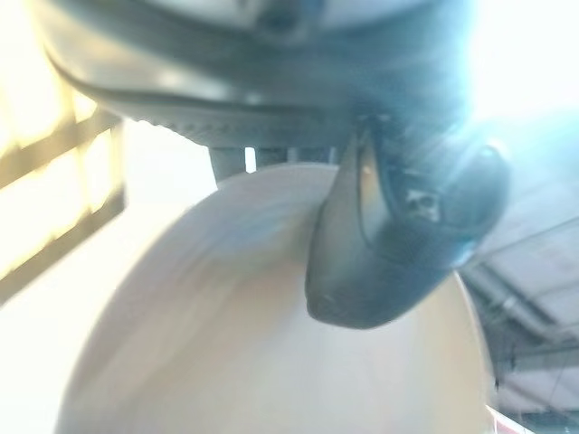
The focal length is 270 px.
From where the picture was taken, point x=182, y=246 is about 6.7 cm away.
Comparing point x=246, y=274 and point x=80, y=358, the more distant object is point x=246, y=274.
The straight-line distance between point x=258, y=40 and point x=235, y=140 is 3.9 cm.
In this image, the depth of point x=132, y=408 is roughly 7.7 cm.
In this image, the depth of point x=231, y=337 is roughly 9.6 cm.
